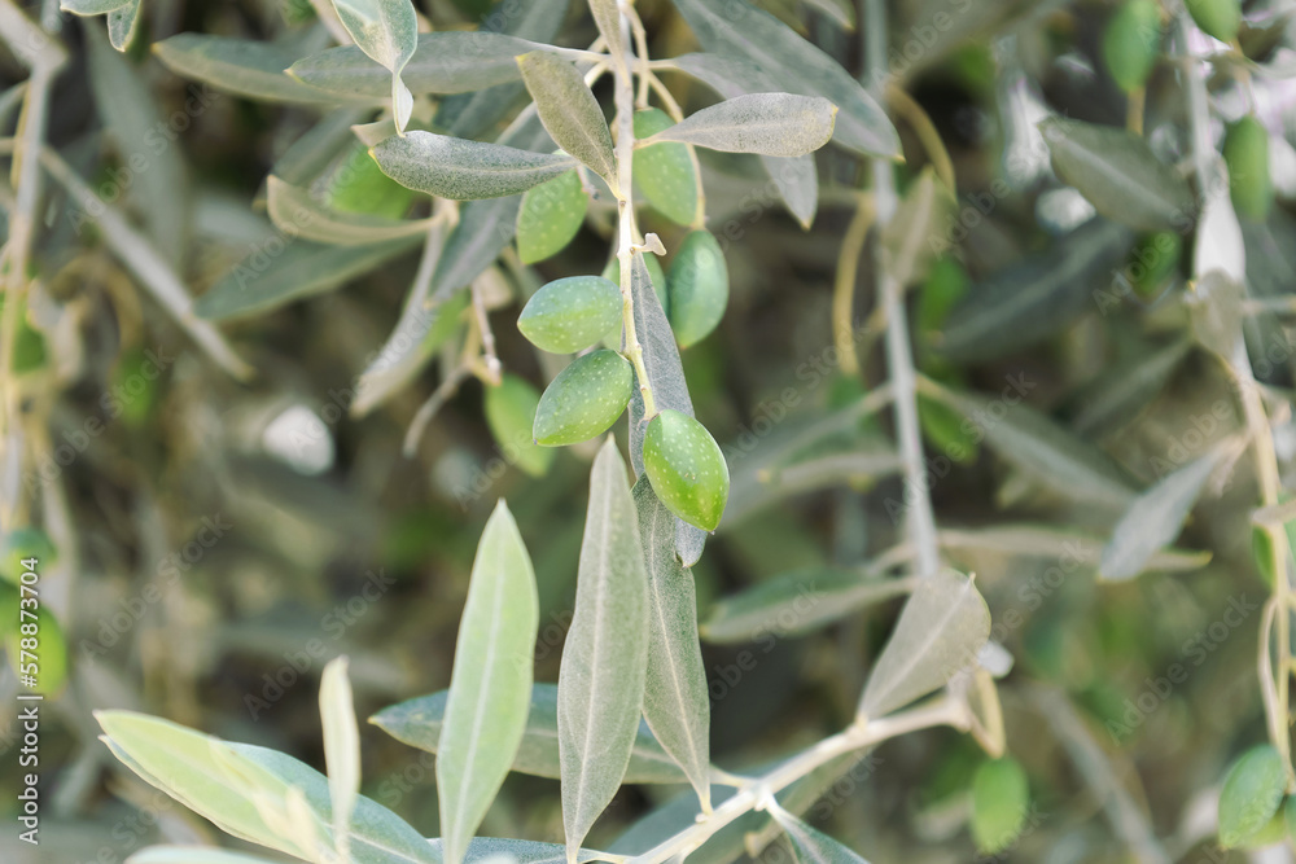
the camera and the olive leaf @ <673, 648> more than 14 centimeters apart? yep
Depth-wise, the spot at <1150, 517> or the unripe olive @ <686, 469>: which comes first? The unripe olive @ <686, 469>, I think.
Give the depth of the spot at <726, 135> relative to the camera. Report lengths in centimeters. The camera is 24.7 centimeters from the spot at <726, 135>.
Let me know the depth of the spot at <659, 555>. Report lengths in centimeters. Its depth is about 25.1 centimeters.
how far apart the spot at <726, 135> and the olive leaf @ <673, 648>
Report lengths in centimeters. That's roughly 8.7 centimeters.
